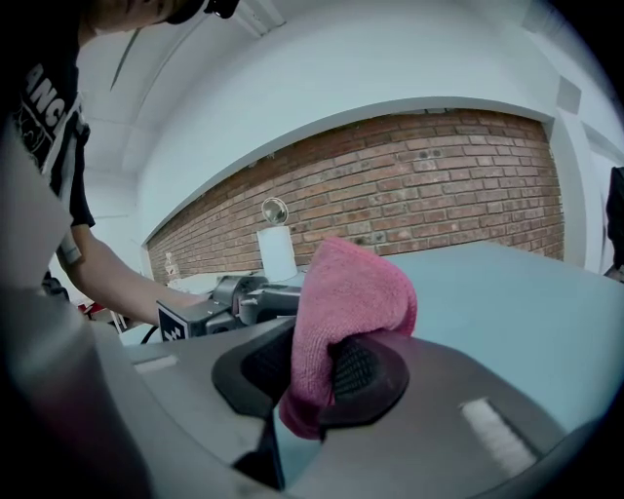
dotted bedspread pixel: no dotted bedspread in view
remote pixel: not found
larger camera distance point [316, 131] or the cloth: point [316, 131]
